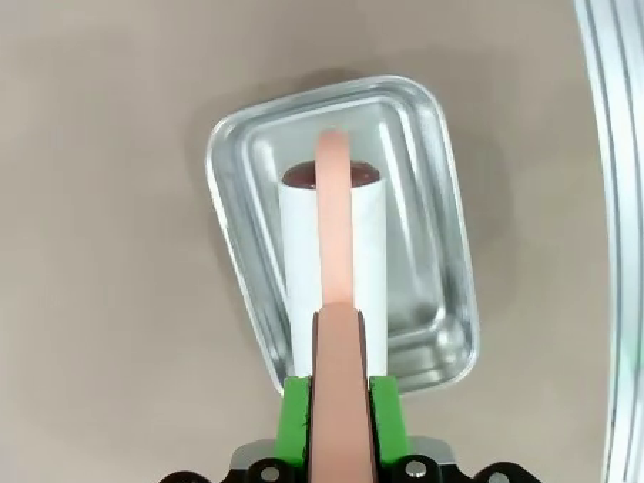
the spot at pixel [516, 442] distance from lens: 15.0 inches.
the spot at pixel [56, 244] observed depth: 13.3 inches.
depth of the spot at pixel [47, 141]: 12.6 inches.
